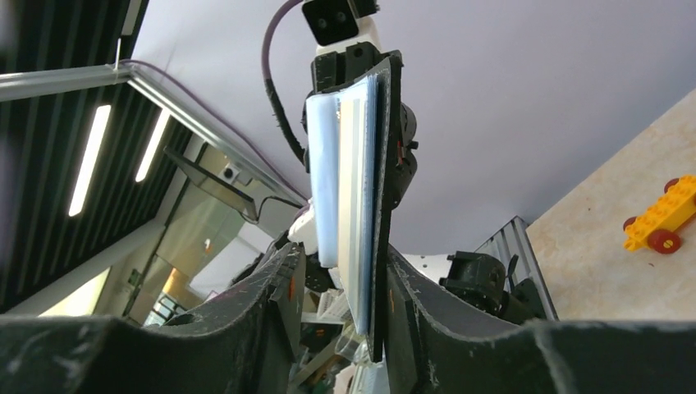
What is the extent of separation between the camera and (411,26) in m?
0.659

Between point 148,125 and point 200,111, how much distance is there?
2747 mm

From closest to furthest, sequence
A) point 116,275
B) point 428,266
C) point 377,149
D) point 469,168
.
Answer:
point 377,149 → point 428,266 → point 469,168 → point 116,275

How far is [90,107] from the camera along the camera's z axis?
7.945 feet

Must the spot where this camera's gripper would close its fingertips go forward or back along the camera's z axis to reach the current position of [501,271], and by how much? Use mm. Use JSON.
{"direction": "forward", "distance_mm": 336}

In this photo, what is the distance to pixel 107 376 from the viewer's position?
0.031m

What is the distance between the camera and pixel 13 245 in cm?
259.1

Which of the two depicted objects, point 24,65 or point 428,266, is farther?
point 24,65

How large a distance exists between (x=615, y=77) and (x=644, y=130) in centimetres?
10.5

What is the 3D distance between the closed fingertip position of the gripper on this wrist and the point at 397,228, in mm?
711

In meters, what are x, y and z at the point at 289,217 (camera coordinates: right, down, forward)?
(-0.150, 0.047, 0.905)

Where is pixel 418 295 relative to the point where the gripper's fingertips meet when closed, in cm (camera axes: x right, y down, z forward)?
(2.2, 0.4, -6.1)

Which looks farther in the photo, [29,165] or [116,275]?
[116,275]

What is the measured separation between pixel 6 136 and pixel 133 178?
1494mm

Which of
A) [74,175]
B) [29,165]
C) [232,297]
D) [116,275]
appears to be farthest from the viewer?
[116,275]

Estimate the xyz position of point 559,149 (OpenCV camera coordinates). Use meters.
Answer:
(0.409, -0.096, 0.682)

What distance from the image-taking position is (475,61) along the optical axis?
65.7cm

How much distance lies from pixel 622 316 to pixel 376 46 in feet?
1.347

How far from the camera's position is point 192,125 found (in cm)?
84.8

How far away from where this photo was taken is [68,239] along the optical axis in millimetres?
3143

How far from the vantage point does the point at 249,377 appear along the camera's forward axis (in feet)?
0.205

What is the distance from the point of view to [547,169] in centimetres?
70.3

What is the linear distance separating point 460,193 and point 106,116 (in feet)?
8.970

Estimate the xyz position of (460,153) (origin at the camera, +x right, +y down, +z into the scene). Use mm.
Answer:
(233, -96, 735)

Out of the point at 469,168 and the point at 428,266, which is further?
the point at 469,168

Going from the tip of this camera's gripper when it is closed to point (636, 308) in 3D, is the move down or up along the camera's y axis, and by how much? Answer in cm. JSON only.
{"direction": "down", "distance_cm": 10.3}

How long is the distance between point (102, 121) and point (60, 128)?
284 millimetres
